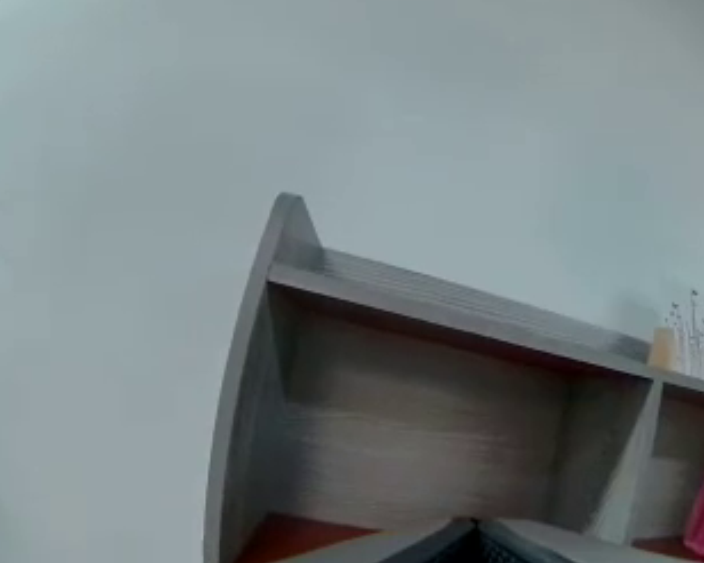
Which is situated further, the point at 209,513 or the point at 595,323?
the point at 595,323

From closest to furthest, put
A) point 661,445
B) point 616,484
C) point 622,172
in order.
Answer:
point 616,484
point 661,445
point 622,172

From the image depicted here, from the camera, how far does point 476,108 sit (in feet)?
1.363

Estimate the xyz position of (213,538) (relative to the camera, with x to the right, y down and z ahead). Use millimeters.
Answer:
(-101, 155, 193)

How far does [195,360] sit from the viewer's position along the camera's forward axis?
0.357 m

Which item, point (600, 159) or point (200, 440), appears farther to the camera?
point (600, 159)

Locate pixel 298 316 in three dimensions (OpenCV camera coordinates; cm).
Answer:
(-5.0, 3.2, 33.2)

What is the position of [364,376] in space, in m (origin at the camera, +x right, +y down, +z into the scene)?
(0.010, 0.092, 0.336)

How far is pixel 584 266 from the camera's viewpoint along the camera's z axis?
1.166 ft

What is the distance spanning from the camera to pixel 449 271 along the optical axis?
0.362 meters

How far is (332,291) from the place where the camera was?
225mm

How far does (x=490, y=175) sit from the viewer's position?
0.390m

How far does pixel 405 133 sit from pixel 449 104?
76mm

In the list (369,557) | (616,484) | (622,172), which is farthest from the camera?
(622,172)

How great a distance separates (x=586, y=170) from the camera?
389mm

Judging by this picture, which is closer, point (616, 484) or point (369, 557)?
point (369, 557)

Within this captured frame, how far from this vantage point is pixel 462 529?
0.083 metres

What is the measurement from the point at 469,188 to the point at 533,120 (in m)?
0.154

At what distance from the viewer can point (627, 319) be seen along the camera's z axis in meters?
0.334

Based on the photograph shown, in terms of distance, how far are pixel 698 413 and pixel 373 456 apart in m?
0.446

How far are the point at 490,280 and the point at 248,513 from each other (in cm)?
32.1

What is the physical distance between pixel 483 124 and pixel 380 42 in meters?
0.184

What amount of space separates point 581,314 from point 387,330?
23.1 centimetres
